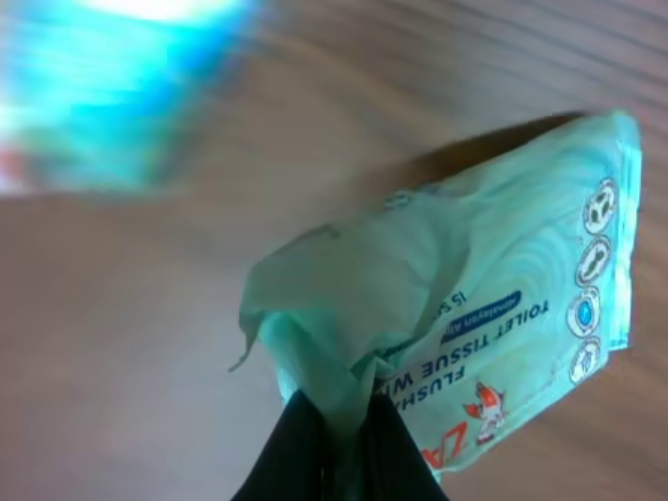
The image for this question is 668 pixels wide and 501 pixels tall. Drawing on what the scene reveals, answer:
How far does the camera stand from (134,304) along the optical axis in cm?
18.1

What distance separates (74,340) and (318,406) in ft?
0.468

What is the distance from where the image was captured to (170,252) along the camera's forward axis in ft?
0.567

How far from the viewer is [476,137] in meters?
0.149

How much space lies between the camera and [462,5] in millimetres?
138

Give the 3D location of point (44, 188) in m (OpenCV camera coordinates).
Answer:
(-0.100, -0.021, 0.172)

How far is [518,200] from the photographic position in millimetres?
130

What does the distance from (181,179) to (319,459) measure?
11.5 centimetres

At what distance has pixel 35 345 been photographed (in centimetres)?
19.2

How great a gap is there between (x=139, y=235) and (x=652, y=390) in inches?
7.39

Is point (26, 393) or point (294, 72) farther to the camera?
point (26, 393)

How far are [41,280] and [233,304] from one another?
0.238ft

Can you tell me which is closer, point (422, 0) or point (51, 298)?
point (422, 0)

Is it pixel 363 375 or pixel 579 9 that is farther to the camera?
pixel 579 9

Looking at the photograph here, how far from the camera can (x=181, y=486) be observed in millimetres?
204

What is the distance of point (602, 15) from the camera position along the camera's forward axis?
0.440 ft

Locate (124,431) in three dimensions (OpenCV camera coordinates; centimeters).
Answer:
(-8.4, 7.2, 19.9)

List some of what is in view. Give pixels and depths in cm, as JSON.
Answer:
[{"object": "wipes pack", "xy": [495, 303], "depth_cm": 12.7}]
